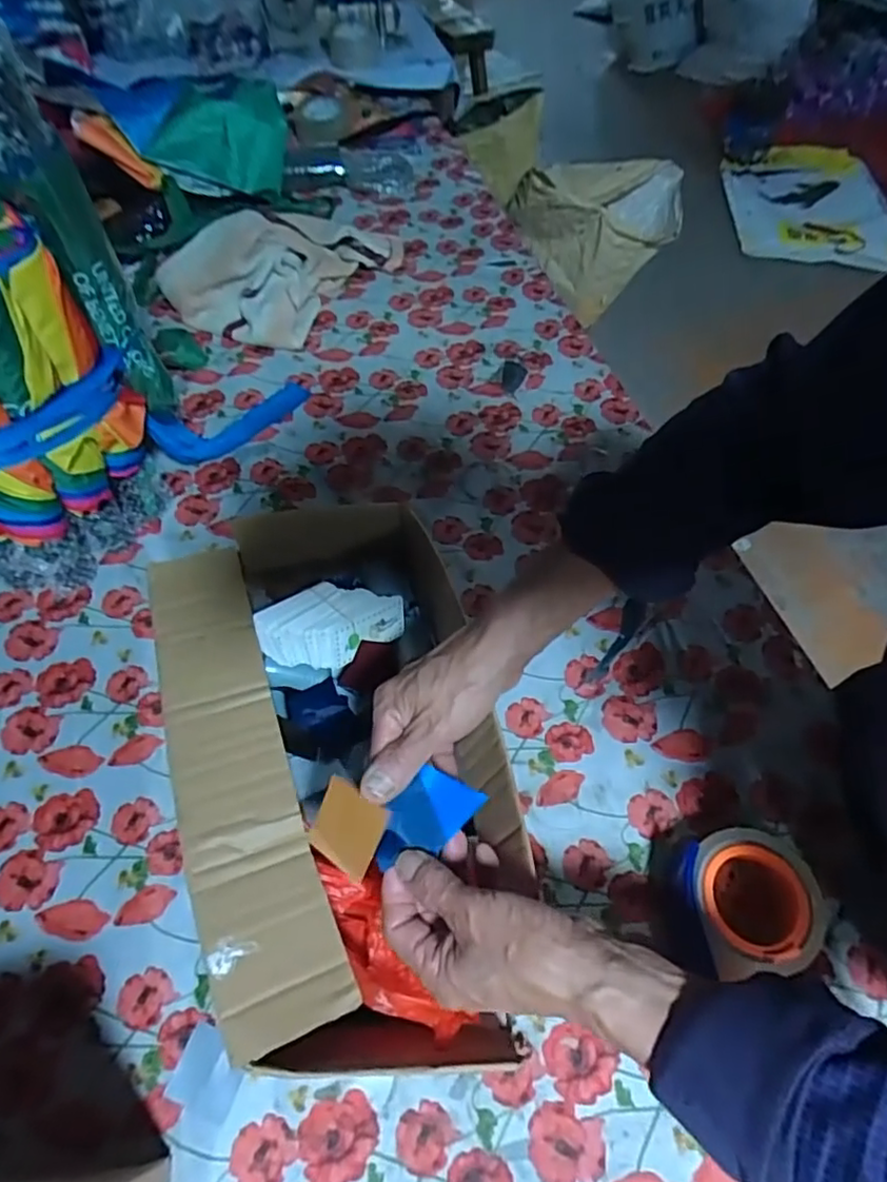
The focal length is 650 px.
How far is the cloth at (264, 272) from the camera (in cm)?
88.6
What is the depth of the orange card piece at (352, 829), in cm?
39.7
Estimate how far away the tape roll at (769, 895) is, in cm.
48.2
